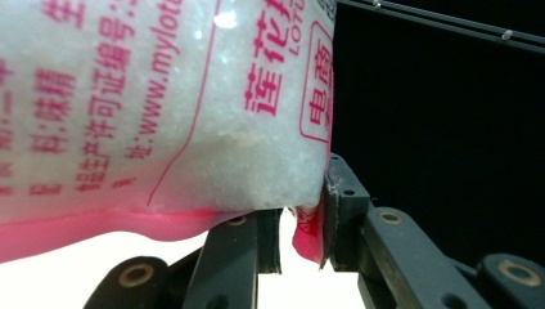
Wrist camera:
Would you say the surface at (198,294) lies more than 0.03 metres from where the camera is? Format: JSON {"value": true}
